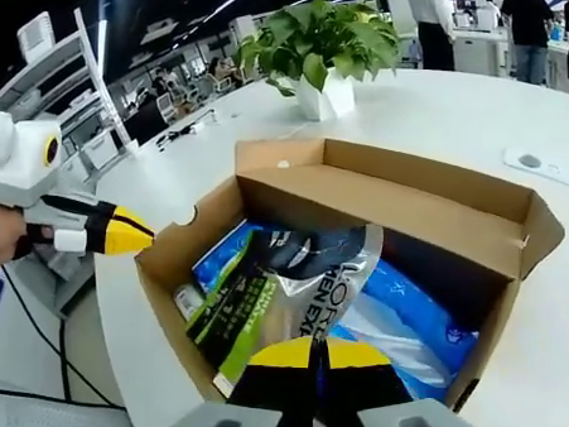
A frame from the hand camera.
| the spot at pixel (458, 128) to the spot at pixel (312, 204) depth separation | 0.187 m |
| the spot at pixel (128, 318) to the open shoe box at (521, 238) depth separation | 0.158 m |
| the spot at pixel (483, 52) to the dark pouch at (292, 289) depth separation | 1.632 m |
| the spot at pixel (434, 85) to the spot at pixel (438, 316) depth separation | 0.492 m |
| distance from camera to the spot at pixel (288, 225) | 0.269 m |
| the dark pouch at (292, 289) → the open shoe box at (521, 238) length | 0.191 m |
